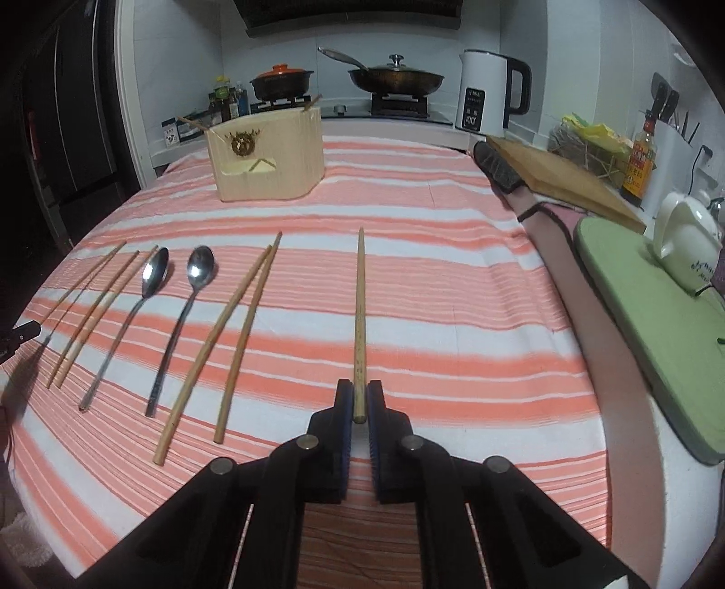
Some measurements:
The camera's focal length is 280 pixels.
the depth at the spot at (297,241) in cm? ~29.2 centimeters.
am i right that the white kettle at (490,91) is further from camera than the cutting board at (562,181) Yes.
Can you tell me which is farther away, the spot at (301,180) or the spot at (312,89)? The spot at (312,89).
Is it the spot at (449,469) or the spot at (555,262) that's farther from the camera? The spot at (555,262).
